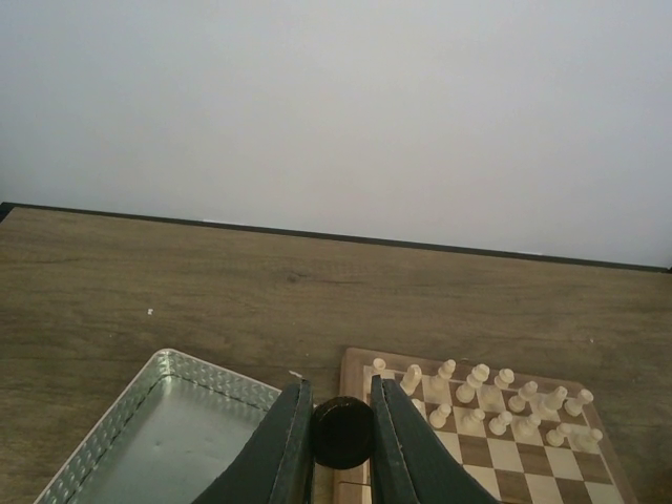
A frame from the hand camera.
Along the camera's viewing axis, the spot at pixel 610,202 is 69 centimetres out.
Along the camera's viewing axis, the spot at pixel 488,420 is 42 centimetres out.
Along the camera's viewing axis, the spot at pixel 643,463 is 45 centimetres out.
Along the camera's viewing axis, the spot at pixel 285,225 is 65 centimetres out.
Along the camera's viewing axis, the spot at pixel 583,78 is 54 centimetres out.
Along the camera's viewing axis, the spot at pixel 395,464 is 6 centimetres out.
